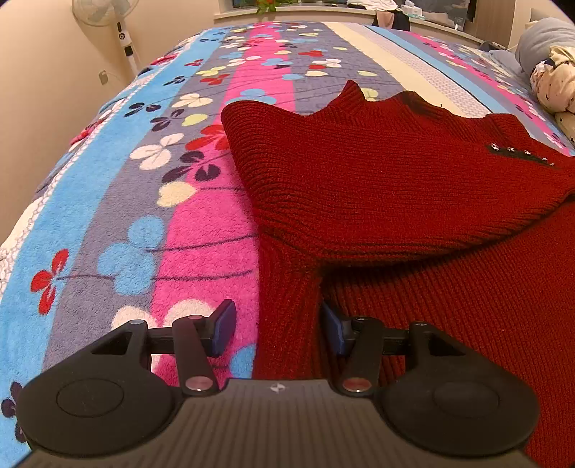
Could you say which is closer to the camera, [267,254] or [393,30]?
[267,254]

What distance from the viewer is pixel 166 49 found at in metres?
1.352

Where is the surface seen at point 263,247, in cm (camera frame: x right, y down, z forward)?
(-1.0, 0.4, 17.2)

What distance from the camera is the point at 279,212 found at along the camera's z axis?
0.168 meters

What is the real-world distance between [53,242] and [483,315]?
38.7 centimetres

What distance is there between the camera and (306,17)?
4.225 feet

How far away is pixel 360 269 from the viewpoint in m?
0.164

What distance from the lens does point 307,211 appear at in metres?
0.167

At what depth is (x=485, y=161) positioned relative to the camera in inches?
8.51

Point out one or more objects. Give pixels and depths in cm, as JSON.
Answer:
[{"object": "red sweater", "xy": [395, 187], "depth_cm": 18.6}]

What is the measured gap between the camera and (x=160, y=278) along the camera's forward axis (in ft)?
0.603

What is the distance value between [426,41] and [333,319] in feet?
4.440

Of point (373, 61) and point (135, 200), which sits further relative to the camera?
point (373, 61)

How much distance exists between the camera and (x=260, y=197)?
0.590 ft

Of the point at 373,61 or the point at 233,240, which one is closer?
the point at 233,240

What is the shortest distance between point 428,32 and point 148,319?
2179 mm

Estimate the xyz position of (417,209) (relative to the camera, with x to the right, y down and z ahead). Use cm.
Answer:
(9.9, -2.2, 17.3)

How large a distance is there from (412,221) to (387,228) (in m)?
0.022
